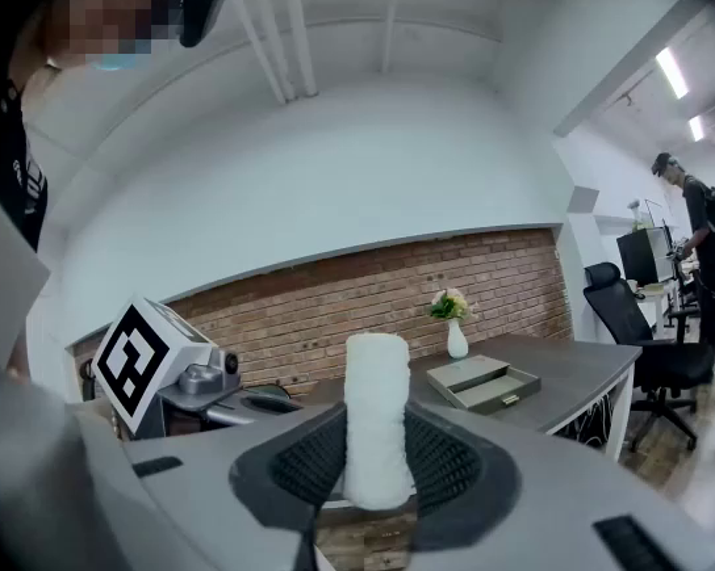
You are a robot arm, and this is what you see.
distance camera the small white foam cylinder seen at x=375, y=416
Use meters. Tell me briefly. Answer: 0.091 m.
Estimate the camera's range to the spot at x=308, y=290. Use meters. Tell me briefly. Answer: I'd estimate 1.110 m.
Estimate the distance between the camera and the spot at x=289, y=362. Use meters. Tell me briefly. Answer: 1.046 m.
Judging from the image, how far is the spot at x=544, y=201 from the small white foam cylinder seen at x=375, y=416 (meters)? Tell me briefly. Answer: They're about 1.816 m apart.
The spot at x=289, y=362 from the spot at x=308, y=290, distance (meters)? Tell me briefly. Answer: Close to 0.418 m.
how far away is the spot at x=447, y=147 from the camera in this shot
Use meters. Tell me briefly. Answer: 1.112 m or so.
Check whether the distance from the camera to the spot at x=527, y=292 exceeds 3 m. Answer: no
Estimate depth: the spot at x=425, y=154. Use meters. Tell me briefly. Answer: It's about 1.101 m away.
